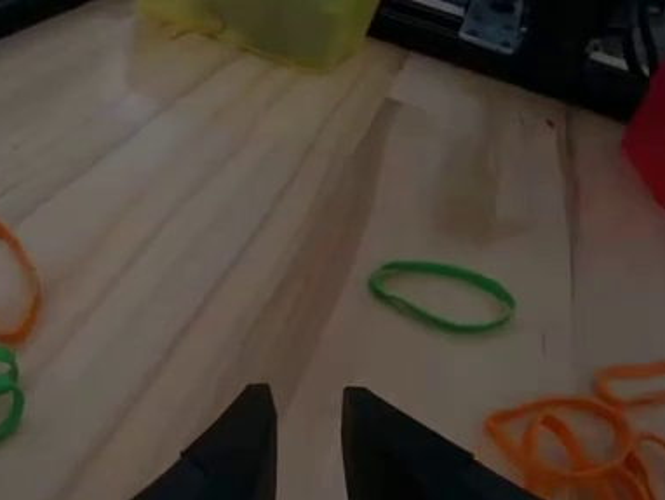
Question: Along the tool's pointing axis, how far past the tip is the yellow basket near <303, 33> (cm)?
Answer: 35.7 centimetres.

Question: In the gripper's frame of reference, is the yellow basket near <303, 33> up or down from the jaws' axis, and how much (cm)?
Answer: Around 11.1 centimetres up, I think.

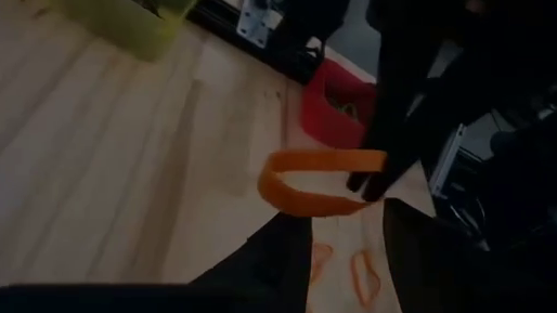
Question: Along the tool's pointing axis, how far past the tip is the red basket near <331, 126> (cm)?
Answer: 41.0 centimetres.

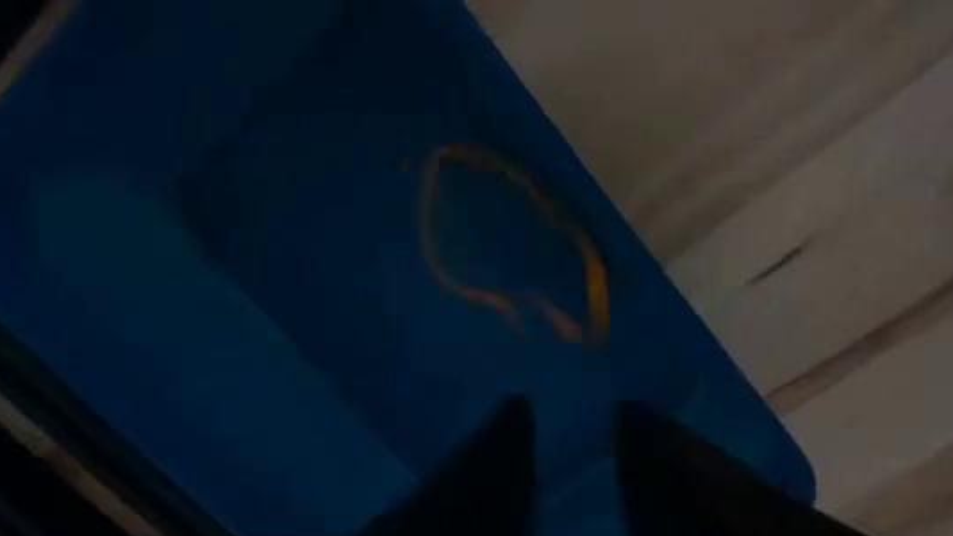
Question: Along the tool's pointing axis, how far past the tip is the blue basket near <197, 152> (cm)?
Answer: 9.2 centimetres.

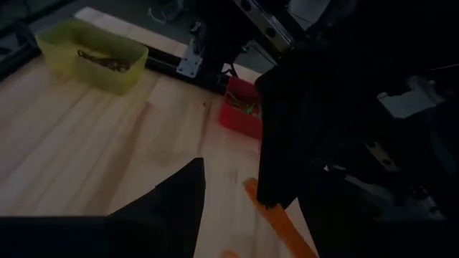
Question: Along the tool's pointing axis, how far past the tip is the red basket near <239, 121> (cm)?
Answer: 41.5 centimetres.

